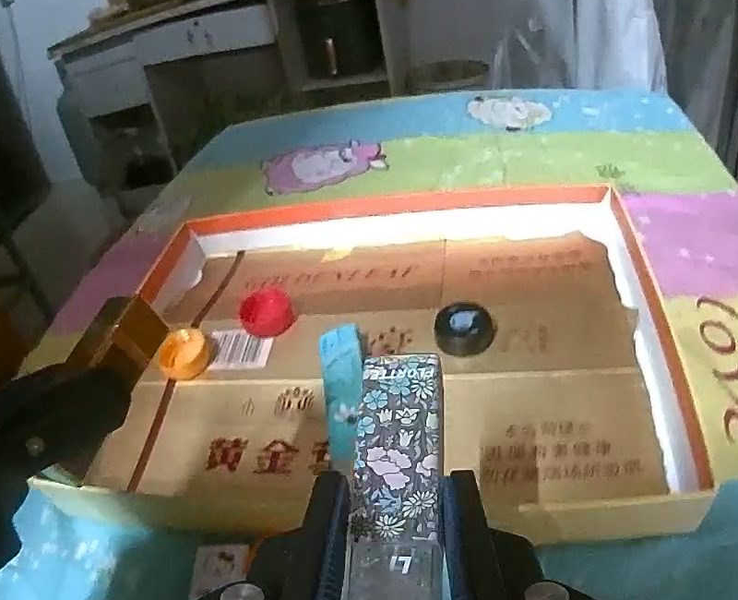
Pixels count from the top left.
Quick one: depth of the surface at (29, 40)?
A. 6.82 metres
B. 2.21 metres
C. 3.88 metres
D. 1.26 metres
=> B. 2.21 metres
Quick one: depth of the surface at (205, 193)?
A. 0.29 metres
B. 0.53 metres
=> B. 0.53 metres
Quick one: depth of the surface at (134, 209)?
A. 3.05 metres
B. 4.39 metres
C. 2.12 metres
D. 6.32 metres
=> C. 2.12 metres
